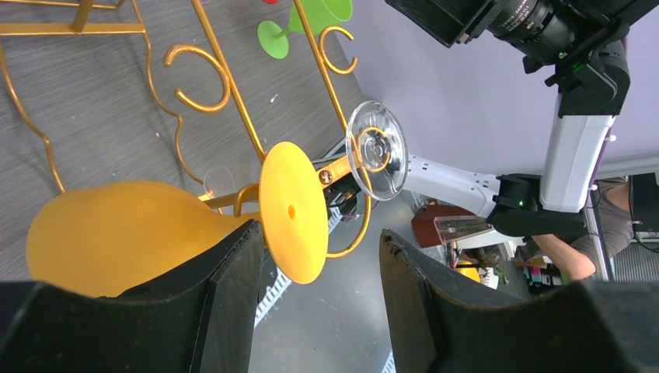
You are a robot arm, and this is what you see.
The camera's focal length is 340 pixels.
> Is it the surface at (504,226) or the surface at (1,228) that's closer to the camera?
A) the surface at (1,228) B) the surface at (504,226)
A)
> What's the z-distance of the surface at (178,61) from the camera?
A) 98.3 cm B) 50.6 cm
B)
> Is the surface at (416,92) or the surface at (13,229) the nearer one?
A) the surface at (416,92) B) the surface at (13,229)
B)
> Based on this photo, what's the distance between the surface at (102,47) and the surface at (13,229)?
A) 6.9 cm B) 10.6 cm C) 24.4 cm D) 16.1 cm
C)
> Give an estimate of the distance between the surface at (504,226) and the surface at (178,61).
A) 29.5 cm B) 58.0 cm
B)
